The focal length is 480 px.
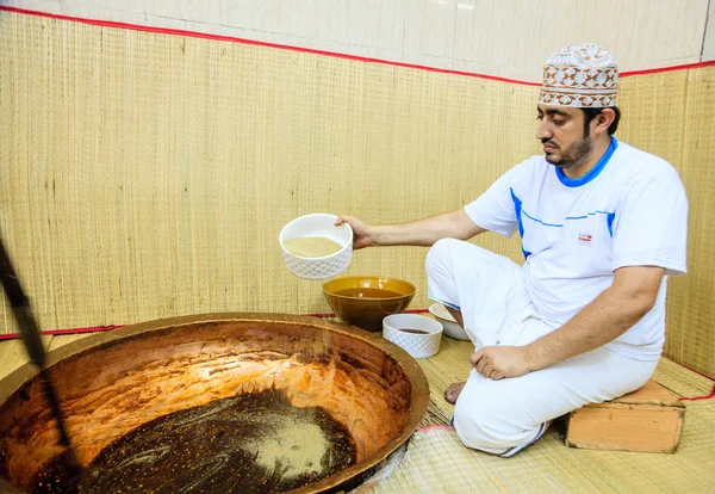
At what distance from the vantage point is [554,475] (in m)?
1.32

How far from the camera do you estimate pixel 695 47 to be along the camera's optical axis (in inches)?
108

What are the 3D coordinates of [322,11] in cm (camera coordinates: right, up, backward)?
(-17, 112, -230)

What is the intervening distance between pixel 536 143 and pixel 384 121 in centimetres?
93

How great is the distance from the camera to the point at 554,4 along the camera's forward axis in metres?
2.79

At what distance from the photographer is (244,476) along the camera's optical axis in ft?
4.26

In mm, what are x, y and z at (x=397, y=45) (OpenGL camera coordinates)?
(206, 1036, -2490)

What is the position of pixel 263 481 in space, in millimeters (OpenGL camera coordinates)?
(-248, -622, -1282)

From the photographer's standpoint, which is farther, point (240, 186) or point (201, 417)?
point (240, 186)

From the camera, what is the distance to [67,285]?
203 centimetres

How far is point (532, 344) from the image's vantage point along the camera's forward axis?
55.4 inches

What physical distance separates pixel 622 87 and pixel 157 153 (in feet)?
7.01

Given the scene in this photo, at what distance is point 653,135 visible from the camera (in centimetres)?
214

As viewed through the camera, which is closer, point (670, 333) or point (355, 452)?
point (355, 452)

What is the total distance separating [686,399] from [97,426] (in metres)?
2.02

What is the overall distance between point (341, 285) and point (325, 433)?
2.89 feet

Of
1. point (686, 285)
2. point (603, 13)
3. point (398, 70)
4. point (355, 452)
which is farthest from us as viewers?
point (603, 13)

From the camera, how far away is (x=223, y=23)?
2.18 metres

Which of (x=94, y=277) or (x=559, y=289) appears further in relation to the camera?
(x=94, y=277)

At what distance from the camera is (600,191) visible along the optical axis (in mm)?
1385

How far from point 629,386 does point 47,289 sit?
2.18 meters

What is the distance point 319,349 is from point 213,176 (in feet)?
3.08

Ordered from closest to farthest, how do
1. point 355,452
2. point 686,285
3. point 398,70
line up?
1. point 355,452
2. point 686,285
3. point 398,70
